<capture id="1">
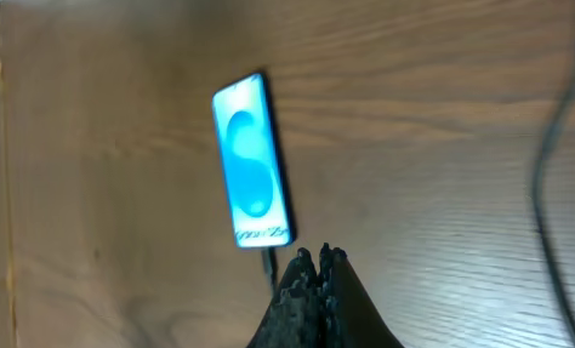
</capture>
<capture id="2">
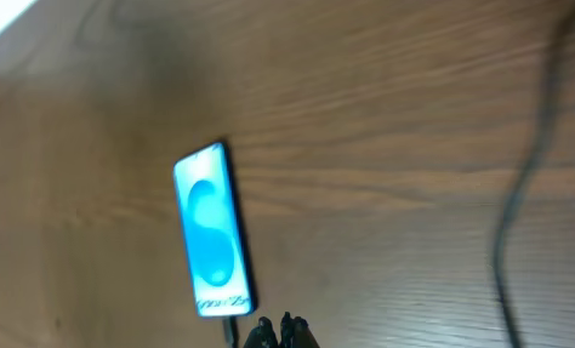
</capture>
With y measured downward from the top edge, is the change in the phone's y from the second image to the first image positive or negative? Negative
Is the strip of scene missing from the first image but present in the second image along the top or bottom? Top
